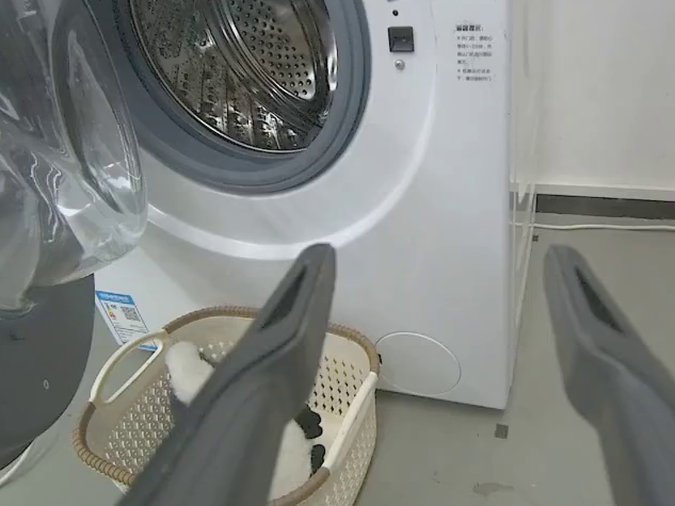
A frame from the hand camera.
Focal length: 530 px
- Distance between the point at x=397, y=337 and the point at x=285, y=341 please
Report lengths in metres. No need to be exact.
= 0.56
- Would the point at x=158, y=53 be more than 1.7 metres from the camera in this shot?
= no
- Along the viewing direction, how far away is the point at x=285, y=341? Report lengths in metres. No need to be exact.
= 0.09
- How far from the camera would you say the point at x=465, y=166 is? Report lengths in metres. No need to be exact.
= 0.47
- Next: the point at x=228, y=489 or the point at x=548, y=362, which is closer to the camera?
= point at x=228, y=489
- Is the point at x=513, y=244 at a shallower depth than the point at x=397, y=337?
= yes
